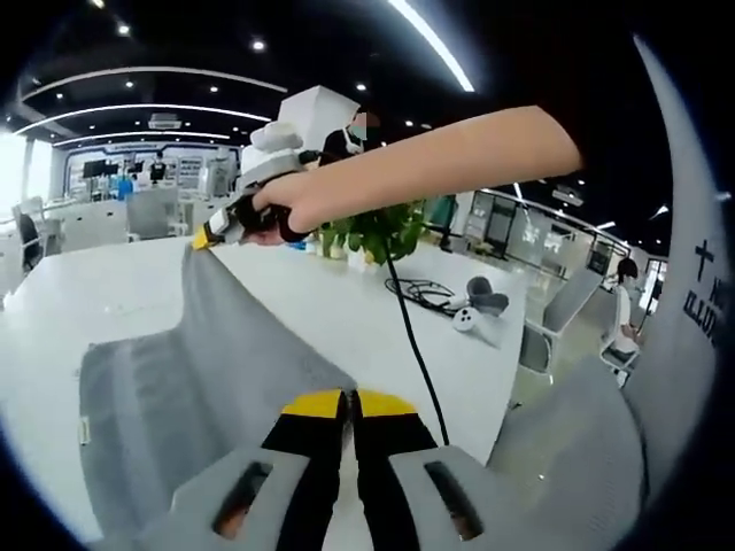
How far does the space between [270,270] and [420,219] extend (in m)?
0.517

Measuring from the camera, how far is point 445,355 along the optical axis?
448mm

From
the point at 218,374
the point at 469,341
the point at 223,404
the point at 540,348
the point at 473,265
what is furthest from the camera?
the point at 473,265

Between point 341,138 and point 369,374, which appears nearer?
point 369,374

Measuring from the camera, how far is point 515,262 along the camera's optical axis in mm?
5352

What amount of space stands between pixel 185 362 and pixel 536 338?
57.08 inches

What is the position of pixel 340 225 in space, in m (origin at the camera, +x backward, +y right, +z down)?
(-0.755, -0.059, -0.170)

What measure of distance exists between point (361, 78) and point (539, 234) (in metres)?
5.329

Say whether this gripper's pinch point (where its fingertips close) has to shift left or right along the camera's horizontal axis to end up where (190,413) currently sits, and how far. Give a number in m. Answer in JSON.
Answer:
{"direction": "left", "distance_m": 0.196}

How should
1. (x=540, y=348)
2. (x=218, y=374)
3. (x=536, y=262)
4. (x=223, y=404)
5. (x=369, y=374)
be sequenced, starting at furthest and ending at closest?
(x=536, y=262), (x=540, y=348), (x=369, y=374), (x=218, y=374), (x=223, y=404)

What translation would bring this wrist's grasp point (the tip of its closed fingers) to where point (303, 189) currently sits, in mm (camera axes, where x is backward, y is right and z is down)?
(-91, -50, -135)

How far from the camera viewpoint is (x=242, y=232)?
263 mm

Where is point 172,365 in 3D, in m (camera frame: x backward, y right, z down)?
(-0.257, -0.267, 0.124)

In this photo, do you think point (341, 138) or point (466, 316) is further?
point (341, 138)

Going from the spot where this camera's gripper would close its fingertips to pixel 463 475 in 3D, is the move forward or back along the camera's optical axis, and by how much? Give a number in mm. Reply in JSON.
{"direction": "back", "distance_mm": 79}

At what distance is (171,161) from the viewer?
426.9 centimetres

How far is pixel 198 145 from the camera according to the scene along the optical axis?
15.067 feet

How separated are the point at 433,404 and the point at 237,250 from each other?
0.792m

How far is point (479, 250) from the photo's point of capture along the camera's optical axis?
237.11 inches

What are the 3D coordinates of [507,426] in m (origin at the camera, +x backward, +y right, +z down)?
(-0.277, 0.231, 0.230)

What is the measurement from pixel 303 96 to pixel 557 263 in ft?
21.120

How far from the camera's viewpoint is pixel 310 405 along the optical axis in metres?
0.090

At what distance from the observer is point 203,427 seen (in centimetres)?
19.3

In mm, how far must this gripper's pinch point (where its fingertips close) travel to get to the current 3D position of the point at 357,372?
254

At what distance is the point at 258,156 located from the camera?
0.761ft

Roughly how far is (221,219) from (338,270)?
57.5cm

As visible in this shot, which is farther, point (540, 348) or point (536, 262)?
point (536, 262)
